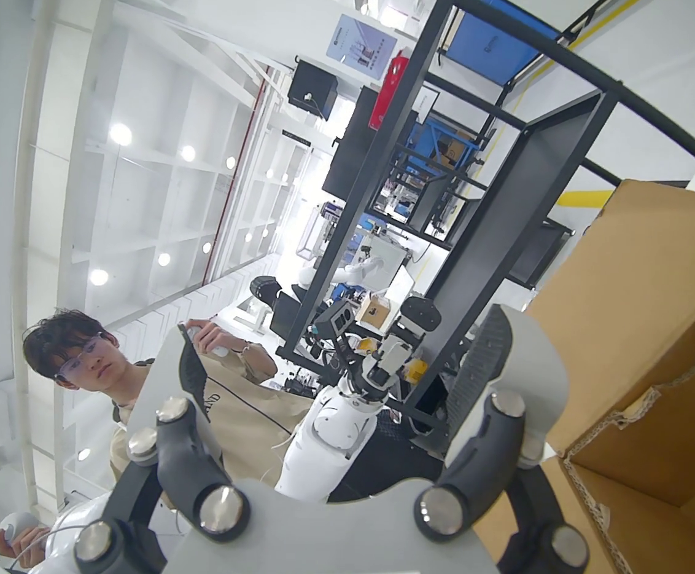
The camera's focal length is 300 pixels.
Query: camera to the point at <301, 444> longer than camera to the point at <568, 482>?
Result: Yes
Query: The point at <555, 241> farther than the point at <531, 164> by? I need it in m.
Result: 0.814
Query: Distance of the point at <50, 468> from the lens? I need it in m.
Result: 3.663
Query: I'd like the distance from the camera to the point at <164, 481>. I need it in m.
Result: 0.063
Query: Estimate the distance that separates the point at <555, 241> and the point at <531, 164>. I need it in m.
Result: 1.036
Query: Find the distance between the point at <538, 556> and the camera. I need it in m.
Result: 0.060
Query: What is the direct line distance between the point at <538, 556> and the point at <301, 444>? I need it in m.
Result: 0.482
